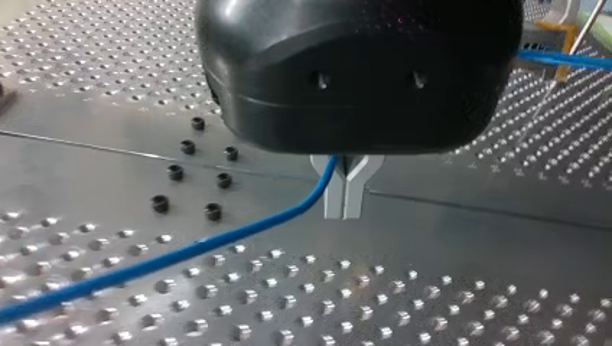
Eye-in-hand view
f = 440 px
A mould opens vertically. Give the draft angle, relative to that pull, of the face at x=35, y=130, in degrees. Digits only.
90
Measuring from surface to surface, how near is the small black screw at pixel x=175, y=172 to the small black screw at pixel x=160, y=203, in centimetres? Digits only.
2.1
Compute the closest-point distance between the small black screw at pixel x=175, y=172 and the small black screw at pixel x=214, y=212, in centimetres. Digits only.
3.3
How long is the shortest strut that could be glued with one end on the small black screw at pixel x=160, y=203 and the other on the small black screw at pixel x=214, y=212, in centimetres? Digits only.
2.1
